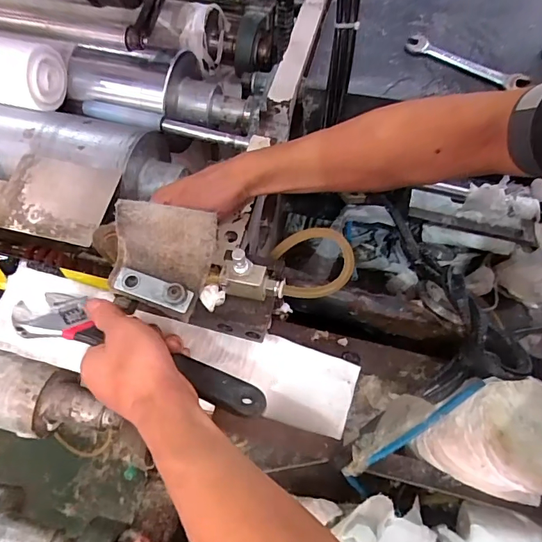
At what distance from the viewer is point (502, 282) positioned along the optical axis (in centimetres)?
60.3

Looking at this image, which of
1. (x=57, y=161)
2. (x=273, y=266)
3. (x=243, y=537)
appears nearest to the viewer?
(x=243, y=537)

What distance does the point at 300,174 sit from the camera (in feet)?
1.356

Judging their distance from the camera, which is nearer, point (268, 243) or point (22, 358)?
point (22, 358)

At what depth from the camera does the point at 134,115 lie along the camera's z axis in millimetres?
557

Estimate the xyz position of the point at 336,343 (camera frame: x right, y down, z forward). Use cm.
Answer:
(6.2, 6.9, 41.3)

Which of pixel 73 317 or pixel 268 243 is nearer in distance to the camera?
pixel 73 317

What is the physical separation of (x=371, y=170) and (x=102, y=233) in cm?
24.9

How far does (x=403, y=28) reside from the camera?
0.578 meters

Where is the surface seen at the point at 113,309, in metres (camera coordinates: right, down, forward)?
(-0.130, 0.032, 0.360)

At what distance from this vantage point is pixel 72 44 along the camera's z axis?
568 millimetres

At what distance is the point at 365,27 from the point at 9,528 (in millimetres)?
678

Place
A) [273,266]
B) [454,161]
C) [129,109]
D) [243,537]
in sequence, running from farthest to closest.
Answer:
[129,109]
[454,161]
[273,266]
[243,537]

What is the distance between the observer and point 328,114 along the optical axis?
541 mm

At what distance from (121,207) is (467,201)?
15.70 inches

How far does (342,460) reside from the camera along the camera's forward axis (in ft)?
1.153

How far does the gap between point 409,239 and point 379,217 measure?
0.196ft

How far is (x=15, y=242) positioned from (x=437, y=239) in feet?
1.806

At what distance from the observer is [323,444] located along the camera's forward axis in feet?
1.206

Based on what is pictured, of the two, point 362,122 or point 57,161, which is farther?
point 57,161

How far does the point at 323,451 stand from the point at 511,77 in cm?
48.1

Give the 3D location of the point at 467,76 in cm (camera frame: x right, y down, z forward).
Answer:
(23.9, -23.7, 53.0)

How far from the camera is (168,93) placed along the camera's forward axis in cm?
60.4
